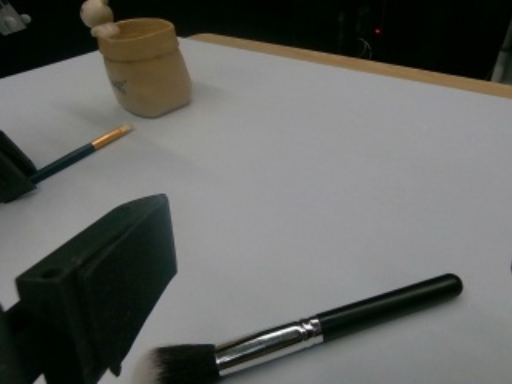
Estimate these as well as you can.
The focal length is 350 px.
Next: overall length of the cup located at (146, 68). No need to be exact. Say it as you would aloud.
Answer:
Four inches
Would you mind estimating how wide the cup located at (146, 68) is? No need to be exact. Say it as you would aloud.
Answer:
Three inches
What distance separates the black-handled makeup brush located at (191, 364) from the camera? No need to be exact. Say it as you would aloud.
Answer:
Five inches
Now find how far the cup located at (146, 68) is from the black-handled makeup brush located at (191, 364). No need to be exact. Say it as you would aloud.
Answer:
Eleven inches
